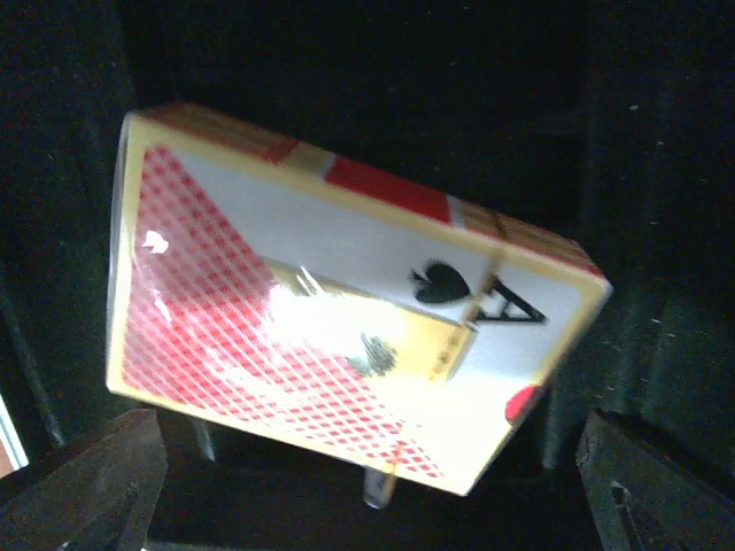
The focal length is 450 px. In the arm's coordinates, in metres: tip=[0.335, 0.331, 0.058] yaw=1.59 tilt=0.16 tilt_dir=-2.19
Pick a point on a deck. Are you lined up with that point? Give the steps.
Deck: at (333, 333)
Spot straight below the gripper: (376, 415)
Error right in the picture ≈ -0.009 m
Error up in the picture ≈ 0.020 m
Picture right, in the arm's axes = (cos(yaw), sin(yaw)) = (cos(1.59), sin(1.59)) = (-0.019, 1.000)
Picture up, in the arm's axes = (-sin(yaw), cos(yaw)) = (-1.000, -0.019)
Move = error right * picture right + error up * picture up = -0.009 * (-0.019, 1.000) + 0.020 * (-1.000, -0.019) = (-0.020, -0.009) m
Target = tip + move = (0.335, 0.331) + (-0.020, -0.009) = (0.315, 0.322) m
Distance to move = sqrt((-0.020)^2 + (-0.009)^2) = 0.022 m
Lined up (within 0.02 m)? 0.022 >= 0.02, so no
